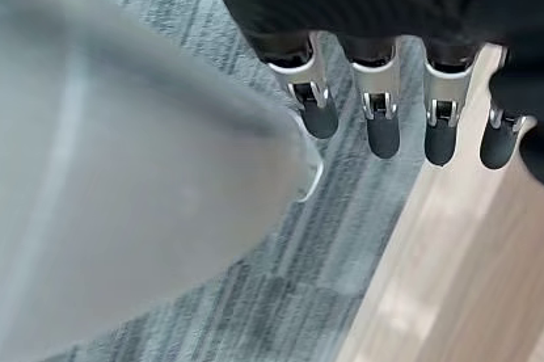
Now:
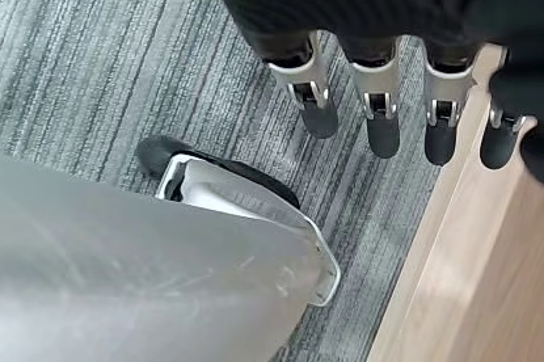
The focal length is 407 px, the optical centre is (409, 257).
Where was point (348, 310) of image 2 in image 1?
[347, 245]
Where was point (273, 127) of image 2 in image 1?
hidden
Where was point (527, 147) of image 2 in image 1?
on the gripper
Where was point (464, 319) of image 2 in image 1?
[463, 260]
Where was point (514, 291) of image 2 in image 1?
[515, 236]
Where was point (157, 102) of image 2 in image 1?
[153, 11]
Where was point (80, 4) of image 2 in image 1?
out of view
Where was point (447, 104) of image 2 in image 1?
on the gripper
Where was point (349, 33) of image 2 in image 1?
on the gripper
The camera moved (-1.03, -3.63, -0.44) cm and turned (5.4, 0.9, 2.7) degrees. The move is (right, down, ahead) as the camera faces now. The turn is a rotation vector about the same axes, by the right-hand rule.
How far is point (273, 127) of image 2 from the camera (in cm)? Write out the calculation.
Same point in image 1: hidden, so can't triangulate
Depth ≈ 53.6 cm
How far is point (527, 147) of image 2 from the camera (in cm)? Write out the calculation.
Same point in image 1: it moves with the camera, so can't triangulate
Depth ≈ 6.5 cm
